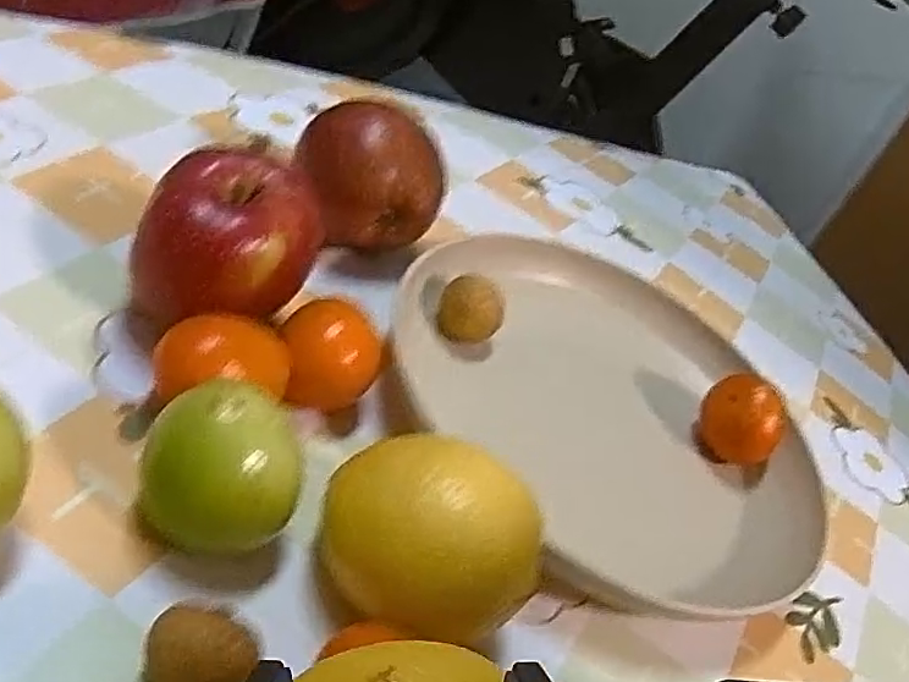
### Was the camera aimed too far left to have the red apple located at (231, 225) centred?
no

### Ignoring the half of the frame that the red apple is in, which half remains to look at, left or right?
right

